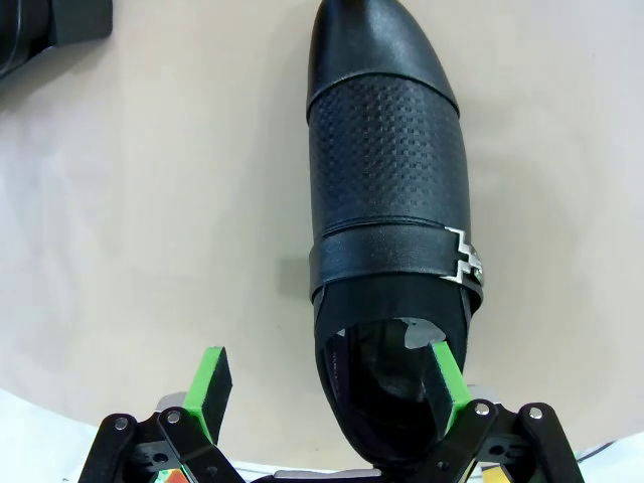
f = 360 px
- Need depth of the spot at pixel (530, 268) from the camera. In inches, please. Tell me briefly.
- The spot at pixel (530, 268) lies at roughly 8.5 in from the camera.
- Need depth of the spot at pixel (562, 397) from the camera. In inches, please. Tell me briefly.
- The spot at pixel (562, 397) lies at roughly 9.3 in from the camera.
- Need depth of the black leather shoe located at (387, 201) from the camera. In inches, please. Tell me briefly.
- The black leather shoe located at (387, 201) lies at roughly 5.8 in from the camera.
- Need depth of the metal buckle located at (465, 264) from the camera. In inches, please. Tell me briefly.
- The metal buckle located at (465, 264) lies at roughly 5.7 in from the camera.
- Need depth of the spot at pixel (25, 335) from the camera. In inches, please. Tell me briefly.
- The spot at pixel (25, 335) lies at roughly 13.5 in from the camera.
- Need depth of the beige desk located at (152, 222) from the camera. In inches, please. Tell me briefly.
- The beige desk located at (152, 222) lies at roughly 10.2 in from the camera.
